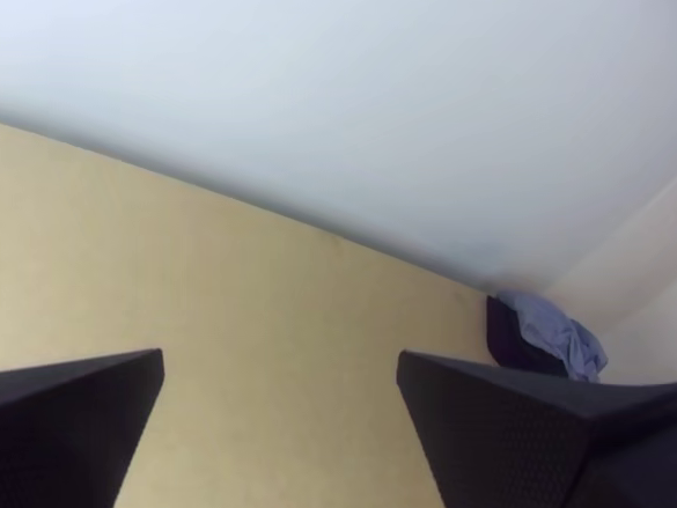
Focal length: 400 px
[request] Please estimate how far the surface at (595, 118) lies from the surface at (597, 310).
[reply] approx. 111.1 centimeters
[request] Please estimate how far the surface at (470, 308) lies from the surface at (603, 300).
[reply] approx. 104.2 centimeters
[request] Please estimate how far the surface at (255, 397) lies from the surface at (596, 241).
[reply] approx. 109.0 centimeters
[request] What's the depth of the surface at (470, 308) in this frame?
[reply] approx. 76.9 centimeters
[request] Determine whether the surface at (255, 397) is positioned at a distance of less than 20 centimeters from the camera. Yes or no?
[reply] no
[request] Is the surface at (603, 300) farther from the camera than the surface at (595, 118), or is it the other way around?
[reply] the surface at (603, 300)
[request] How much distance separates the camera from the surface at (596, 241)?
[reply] approx. 101.5 centimeters
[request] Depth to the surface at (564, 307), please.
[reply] approx. 132.1 centimeters
